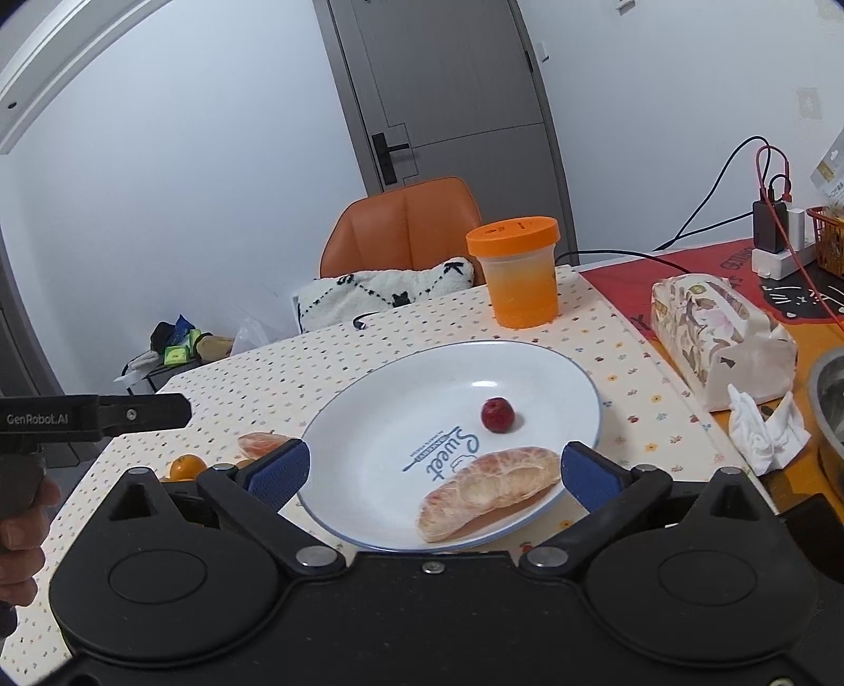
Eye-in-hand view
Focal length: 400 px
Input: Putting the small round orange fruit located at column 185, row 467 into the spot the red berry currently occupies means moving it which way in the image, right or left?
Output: right
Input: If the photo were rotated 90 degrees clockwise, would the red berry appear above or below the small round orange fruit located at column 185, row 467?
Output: below
